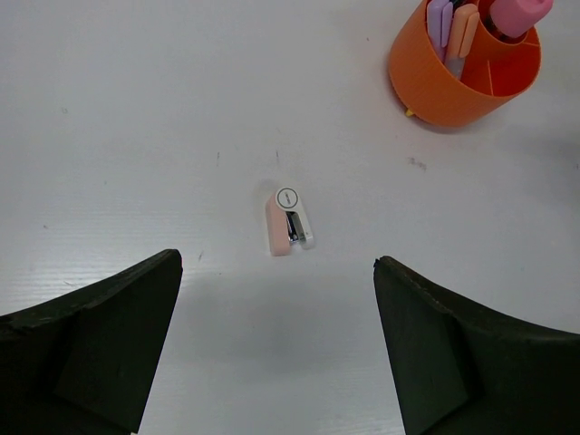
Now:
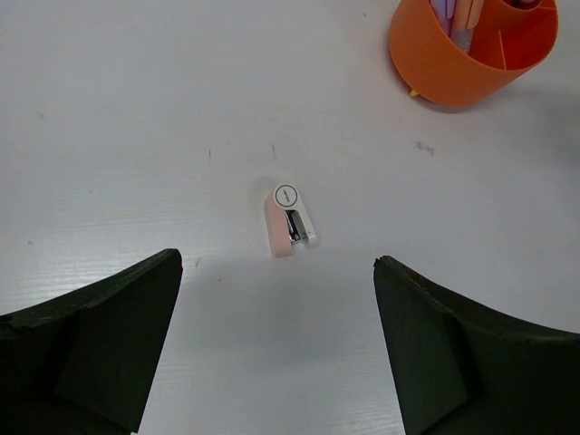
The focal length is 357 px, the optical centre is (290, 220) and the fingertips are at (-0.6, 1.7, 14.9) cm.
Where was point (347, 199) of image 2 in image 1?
[344, 206]
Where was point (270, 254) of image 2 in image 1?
[269, 252]
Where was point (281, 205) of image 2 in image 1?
[282, 206]
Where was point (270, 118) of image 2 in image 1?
[276, 126]
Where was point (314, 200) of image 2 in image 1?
[313, 204]
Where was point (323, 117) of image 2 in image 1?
[326, 129]
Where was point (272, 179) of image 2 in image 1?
[274, 183]
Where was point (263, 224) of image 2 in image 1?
[264, 223]
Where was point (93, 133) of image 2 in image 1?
[108, 130]
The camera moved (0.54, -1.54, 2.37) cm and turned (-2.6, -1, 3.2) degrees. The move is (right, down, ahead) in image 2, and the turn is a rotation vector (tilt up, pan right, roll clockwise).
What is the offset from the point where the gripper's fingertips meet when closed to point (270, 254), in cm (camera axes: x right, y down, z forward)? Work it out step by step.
Same point in image 1: (269, 252)
Lens distortion: small
Corrected for the turn = (269, 252) rotated by (2.6, 1, -3.2) degrees = (277, 237)
Shift in y = 237 - 254 = -17 px
Pixels from centre = 237 - 220 = 17 px
Depth = (focal length · move down - pixels from centre · move ahead) / shift = (357 · (-1.54) - 17 · 2.37) / (-17) = (-549.78 - 40.29) / (-17) = -590.07 / (-17) = 34.7 cm
Right of the camera = (x - centre x) · depth / focal length = (270 - 290) · 34.7 / 357 = -1.9 cm
Down from the camera = (y - centre y) · depth / focal length = (254 - 220) · 34.7 / 357 = 3.3 cm
Offset = (right, down, depth) - fingertips = (-1.9, 3.3, 34.7) - (-0.6, 1.7, 14.9) = (-1.3, 1.6, 19.8) cm
Between the fingers? no
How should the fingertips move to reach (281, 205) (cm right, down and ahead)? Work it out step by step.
Same point in image 1: (282, 206)
Lens distortion: small
Corrected for the turn = (282, 206) rotated by (2.6, 1, -3.2) degrees = (287, 190)
Shift in y = 190 - 205 = -15 px
Pixels from centre = 190 - 220 = -30 px
Depth = (focal length · move down - pixels from centre · move ahead) / shift = (357 · (-1.54) - (-30) · 2.37) / (-15) = (-549.78 - (-71.1)) / (-15) = -478.68 / (-15) = 31.9 cm
Right of the camera = (x - centre x) · depth / focal length = (281 - 290) · 31.9 / 357 = -0.8 cm
Down from the camera = (y - centre y) · depth / focal length = (205 - 220) · 31.9 / 357 = -1.3 cm
Offset = (right, down, depth) - fingertips = (-0.8, -1.3, 31.9) - (-0.6, 1.7, 14.9) = (-0.2, -3.0, 17.0) cm
Between the fingers? no
